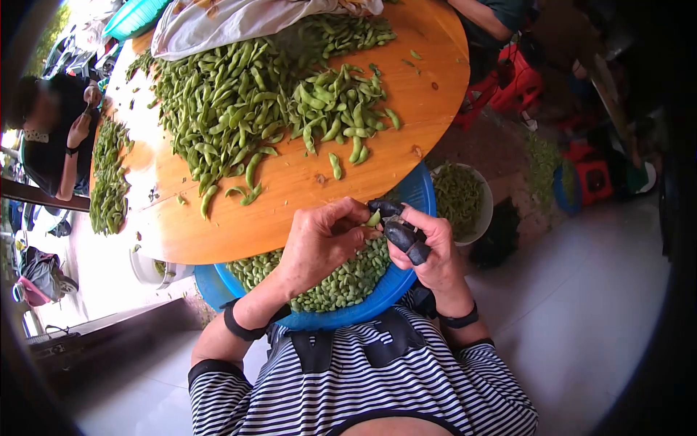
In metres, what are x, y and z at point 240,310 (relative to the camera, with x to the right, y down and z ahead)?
(-0.120, 0.130, 0.237)

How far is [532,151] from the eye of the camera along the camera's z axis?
1159 millimetres

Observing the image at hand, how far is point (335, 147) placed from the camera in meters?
0.33

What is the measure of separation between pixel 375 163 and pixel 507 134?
59.47 inches

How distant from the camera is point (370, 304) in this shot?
1.180 ft

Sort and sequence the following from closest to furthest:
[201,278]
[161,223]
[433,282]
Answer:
[433,282] → [161,223] → [201,278]

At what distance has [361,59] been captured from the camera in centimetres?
34.9

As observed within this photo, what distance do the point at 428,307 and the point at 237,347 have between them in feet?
0.98

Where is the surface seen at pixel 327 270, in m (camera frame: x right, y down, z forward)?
(-0.010, 0.068, 0.226)

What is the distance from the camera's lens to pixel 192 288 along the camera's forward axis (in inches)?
40.50

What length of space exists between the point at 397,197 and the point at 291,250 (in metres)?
0.30

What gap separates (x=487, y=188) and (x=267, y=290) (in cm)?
89.1

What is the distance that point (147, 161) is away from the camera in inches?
12.94

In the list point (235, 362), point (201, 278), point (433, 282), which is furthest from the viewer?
point (201, 278)

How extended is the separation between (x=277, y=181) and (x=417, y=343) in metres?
0.30

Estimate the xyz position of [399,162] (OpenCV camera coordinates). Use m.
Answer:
(0.097, -0.067, 0.331)

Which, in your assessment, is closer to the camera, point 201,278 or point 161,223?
point 161,223

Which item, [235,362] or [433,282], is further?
[235,362]

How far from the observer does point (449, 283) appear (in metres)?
0.22

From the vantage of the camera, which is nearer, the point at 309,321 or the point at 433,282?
the point at 433,282

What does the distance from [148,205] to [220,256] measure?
198 millimetres

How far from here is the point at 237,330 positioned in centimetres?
24.1

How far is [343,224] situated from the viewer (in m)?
0.27
